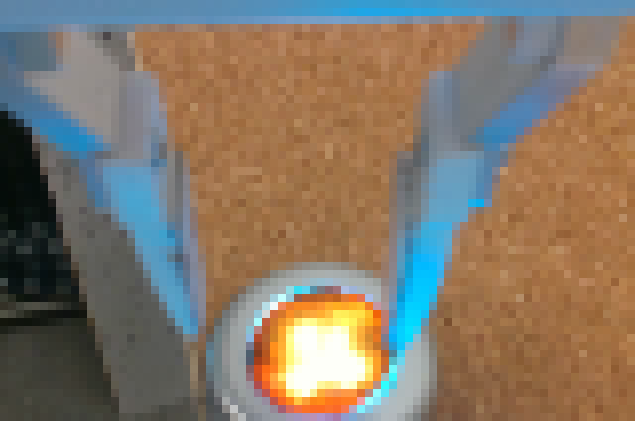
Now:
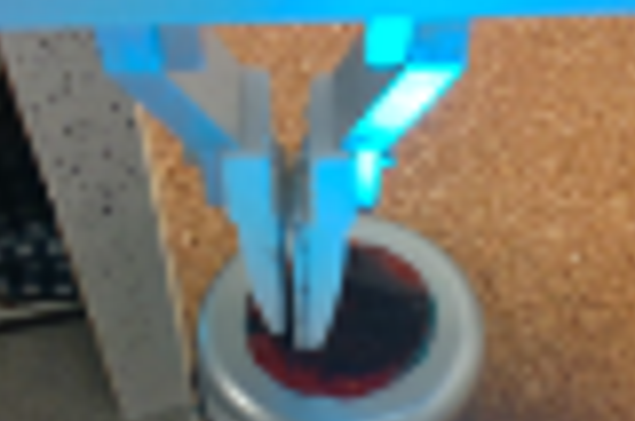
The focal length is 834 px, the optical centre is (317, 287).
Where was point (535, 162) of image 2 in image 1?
[491, 214]
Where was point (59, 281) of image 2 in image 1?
[59, 280]
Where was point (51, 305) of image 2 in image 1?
[51, 304]
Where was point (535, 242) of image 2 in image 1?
[488, 284]
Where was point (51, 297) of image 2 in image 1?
[51, 296]
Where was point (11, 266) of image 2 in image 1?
[12, 264]
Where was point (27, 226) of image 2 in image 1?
[28, 225]
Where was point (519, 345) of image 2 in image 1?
[471, 373]
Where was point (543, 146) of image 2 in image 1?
[499, 200]
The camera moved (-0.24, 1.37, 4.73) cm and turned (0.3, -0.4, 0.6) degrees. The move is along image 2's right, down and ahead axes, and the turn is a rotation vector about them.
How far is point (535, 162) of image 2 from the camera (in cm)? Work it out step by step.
Same point in image 1: (491, 214)
Lens distortion: small
With the camera's turn undone = (491, 214) rotated by (-0.3, 0.4, -0.6) degrees = (496, 216)
Shift in y = 216 - 162 = 54 px
Pixels from centre = 216 - 287 = -71 px
Depth = (focal length · move down - pixels from centre · move ahead) / shift = (834 · 1.37 - (-71) · 4.73) / 54 = (1142.58 - (-335.83)) / 54 = 1478.41 / 54 = 27.4 cm
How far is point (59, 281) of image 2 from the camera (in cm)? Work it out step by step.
Same point in image 1: (59, 280)
Lens distortion: small
With the camera's turn undone = (59, 280) rotated by (-0.3, 0.4, -0.6) degrees = (65, 287)
Shift in x = 65 - 59 = 6 px, too small to triangulate
Depth by eye ≈ 168.5 cm
